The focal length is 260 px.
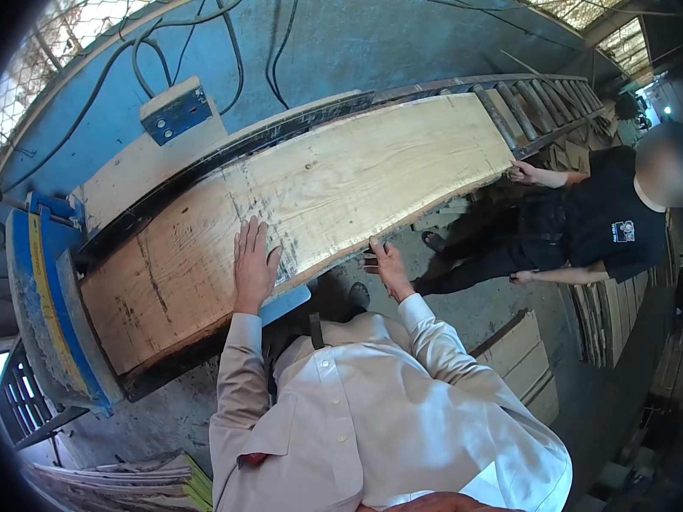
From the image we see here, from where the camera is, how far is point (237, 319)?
468 millimetres

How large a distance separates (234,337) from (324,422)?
26.1 centimetres

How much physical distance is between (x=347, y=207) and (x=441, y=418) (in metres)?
0.481

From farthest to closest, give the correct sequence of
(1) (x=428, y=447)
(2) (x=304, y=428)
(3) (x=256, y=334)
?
(3) (x=256, y=334)
(2) (x=304, y=428)
(1) (x=428, y=447)

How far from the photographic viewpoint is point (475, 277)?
105.7 cm

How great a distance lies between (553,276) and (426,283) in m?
0.813

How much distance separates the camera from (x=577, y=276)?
2.030 ft

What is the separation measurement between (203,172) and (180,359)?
0.466 metres

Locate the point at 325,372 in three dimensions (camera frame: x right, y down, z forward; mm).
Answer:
(-27, 182, 384)

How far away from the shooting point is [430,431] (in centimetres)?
21.3

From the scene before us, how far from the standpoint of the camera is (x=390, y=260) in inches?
22.09

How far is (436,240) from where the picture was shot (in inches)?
61.72

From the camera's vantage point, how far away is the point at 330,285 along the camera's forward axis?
4.889 ft

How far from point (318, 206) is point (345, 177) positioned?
0.328 ft

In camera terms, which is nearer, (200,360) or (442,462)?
(442,462)

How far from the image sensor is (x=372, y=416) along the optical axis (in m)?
0.261

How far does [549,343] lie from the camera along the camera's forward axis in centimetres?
177.1

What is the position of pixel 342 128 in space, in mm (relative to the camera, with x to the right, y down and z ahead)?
(-2, -330, 620)

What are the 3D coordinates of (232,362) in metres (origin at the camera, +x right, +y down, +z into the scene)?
(-0.202, 0.194, 0.422)

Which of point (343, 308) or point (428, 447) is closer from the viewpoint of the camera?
point (428, 447)

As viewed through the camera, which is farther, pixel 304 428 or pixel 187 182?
pixel 187 182

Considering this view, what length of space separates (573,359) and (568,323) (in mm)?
455

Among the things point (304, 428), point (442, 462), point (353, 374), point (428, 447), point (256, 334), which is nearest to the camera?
point (442, 462)
